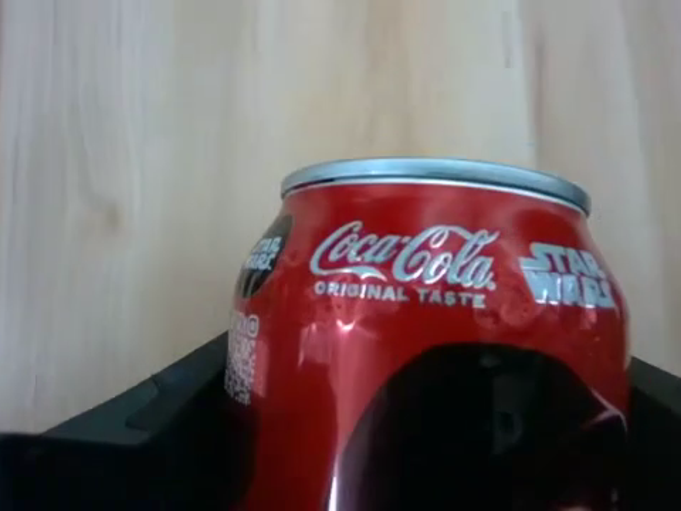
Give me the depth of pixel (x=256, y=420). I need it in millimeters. 66 mm
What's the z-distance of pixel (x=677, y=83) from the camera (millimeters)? 170 mm
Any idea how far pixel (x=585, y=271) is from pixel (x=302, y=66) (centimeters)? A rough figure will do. 12 cm
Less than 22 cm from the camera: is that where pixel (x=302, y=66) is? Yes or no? Yes
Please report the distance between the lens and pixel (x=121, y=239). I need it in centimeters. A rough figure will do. 14 cm
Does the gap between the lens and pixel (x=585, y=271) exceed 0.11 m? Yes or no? No
